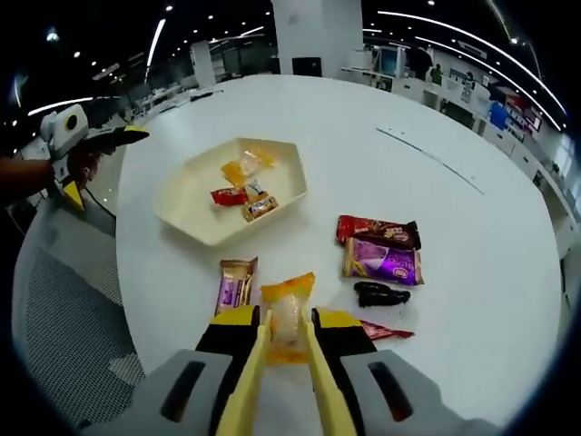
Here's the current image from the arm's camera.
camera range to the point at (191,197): 26 centimetres
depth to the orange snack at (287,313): 12 centimetres
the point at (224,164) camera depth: 31 centimetres
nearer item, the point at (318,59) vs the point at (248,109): the point at (248,109)
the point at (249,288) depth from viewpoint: 16 centimetres
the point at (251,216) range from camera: 22 centimetres
